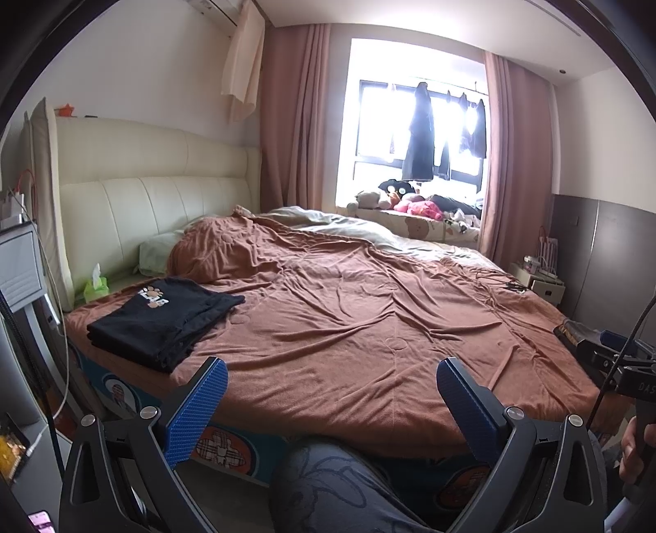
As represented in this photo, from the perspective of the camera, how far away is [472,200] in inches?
85.94

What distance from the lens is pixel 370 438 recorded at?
0.34m

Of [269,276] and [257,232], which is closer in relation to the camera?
[269,276]

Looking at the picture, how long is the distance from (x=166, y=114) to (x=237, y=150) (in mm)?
701

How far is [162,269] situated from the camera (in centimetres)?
78.6

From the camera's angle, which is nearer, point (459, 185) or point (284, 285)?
point (284, 285)

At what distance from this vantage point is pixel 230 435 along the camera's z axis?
16.38 inches

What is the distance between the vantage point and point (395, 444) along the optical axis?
339 mm

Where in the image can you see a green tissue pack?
[95, 288]

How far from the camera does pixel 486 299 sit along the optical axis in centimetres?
85.7

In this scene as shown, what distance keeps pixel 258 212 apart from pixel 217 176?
54.1cm

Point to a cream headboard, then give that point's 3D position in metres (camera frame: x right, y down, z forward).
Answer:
(156, 196), at (-0.752, -0.386, 0.859)

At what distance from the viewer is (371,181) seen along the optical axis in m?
2.49

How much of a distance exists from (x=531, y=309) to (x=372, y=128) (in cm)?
219.4

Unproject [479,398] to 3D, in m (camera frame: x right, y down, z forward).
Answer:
(0.057, 0.043, 0.077)

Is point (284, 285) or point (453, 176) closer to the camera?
point (284, 285)

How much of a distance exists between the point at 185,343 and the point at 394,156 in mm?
2442

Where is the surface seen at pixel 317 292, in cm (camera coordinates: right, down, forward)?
(-4.0, 2.5, 83.8)

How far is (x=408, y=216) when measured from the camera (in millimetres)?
1918
